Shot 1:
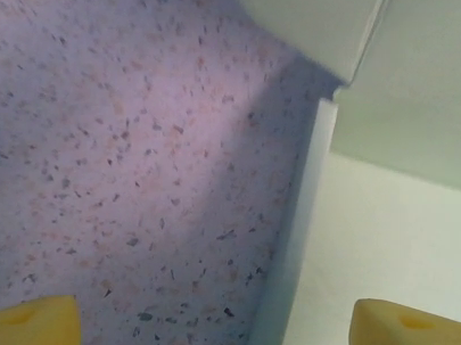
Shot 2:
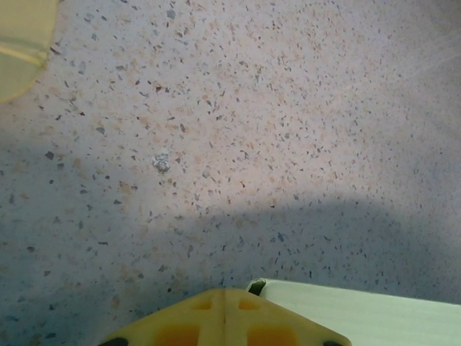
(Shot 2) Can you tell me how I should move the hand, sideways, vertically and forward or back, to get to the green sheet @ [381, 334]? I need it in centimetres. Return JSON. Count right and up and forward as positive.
{"right_cm": 7, "up_cm": -4, "forward_cm": 2}
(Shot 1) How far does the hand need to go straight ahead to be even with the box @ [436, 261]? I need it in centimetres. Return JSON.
{"estimate_cm": 5}
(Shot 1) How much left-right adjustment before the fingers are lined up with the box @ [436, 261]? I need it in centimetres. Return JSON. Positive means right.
{"right_cm": 7}
